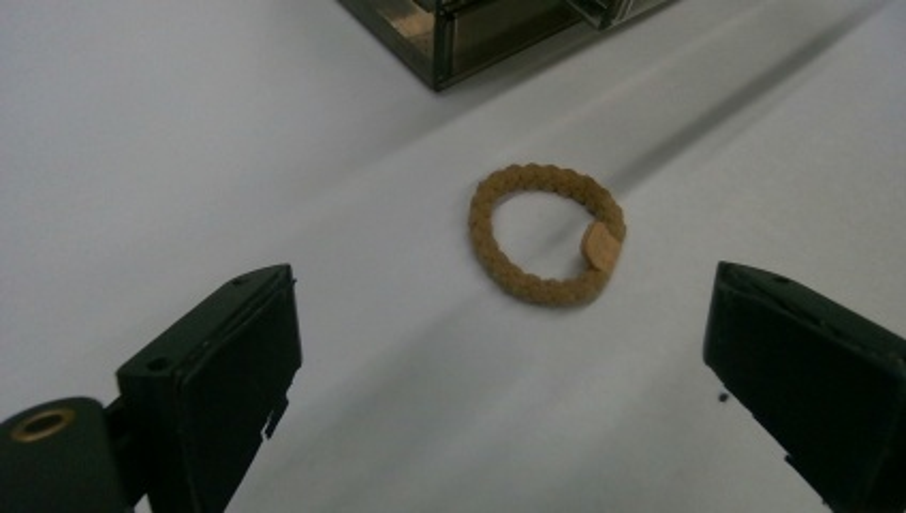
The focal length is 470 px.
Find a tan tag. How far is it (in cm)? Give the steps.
Position in the image: (601, 246)
Opposite edges: (586, 232), (615, 261)
Size in pixels = sqrt((615 - 586)**2 + (261 - 232)**2) = 41 px
True size ~ 1.4 cm
Distance from the camera = focal length * true size / size in pixels = 470 * 1.4 / 41 = 16.0 cm
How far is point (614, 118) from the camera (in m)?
0.199
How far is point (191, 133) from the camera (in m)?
0.179
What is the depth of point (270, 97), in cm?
19.1
